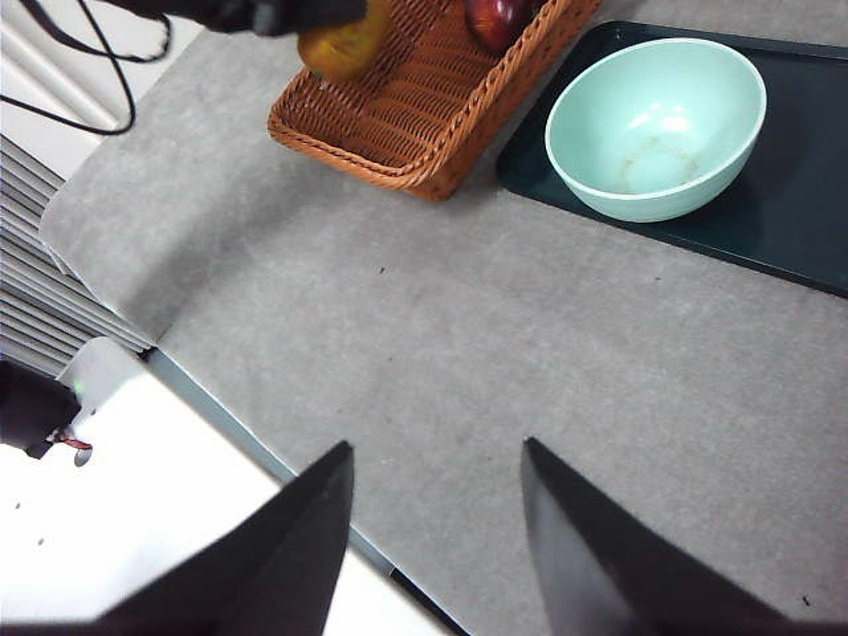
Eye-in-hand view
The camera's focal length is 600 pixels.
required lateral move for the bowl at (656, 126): Right.
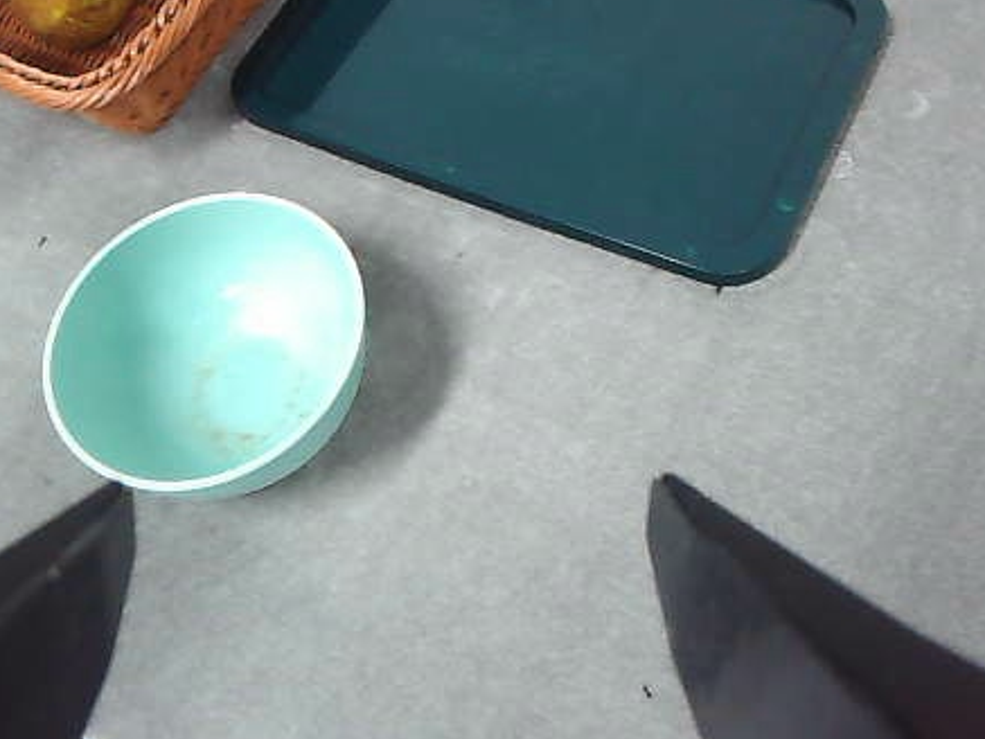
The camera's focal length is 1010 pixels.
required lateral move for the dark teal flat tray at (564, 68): Right.
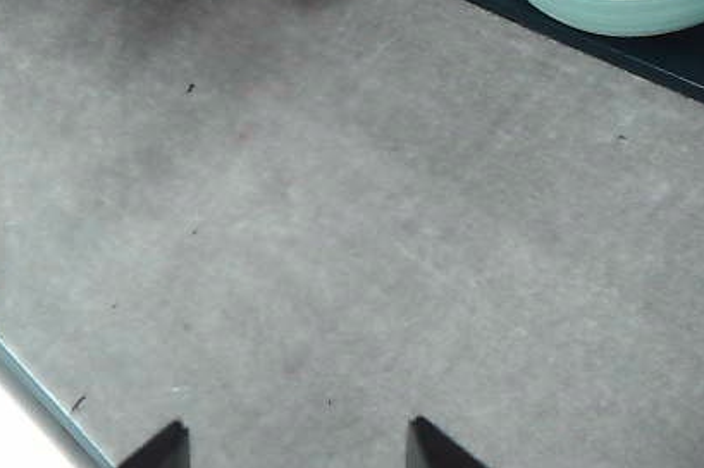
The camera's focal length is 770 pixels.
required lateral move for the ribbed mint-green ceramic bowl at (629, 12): Right.
